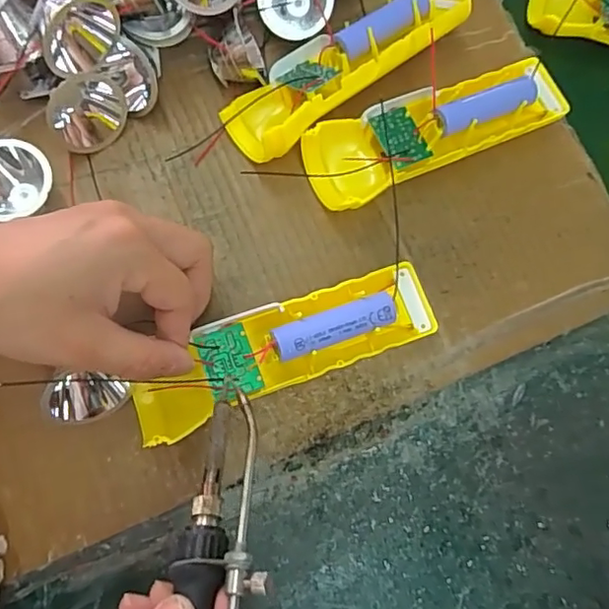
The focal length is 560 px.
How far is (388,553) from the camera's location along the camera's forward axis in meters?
0.291

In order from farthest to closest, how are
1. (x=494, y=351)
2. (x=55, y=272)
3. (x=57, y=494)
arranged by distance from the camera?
(x=494, y=351) → (x=57, y=494) → (x=55, y=272)

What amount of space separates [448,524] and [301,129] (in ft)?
0.736

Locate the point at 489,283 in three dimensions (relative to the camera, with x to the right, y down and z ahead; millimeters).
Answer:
(105, -12, 319)

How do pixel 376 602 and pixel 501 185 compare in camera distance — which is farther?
pixel 501 185

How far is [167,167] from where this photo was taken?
32.0 centimetres

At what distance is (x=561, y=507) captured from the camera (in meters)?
0.297

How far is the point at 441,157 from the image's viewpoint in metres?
0.311

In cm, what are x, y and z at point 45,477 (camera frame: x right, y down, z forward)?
(-12.9, 8.6, 28.0)

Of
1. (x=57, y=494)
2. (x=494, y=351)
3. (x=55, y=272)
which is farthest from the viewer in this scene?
(x=494, y=351)

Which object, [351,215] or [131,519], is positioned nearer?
[131,519]

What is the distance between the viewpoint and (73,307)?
221mm

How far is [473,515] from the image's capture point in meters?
0.296

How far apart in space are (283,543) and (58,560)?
0.111 metres

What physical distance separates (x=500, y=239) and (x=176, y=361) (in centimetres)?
19.6

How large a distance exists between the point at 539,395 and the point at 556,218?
0.343ft

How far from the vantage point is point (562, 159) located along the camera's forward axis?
336 millimetres

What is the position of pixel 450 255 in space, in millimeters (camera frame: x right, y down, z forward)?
(84, -28, 321)

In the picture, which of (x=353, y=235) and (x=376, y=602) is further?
(x=353, y=235)

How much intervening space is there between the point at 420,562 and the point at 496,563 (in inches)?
1.55

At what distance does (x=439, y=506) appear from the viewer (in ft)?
0.973

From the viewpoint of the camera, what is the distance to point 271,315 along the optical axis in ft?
0.946

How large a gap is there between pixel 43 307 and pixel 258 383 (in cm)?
10.5
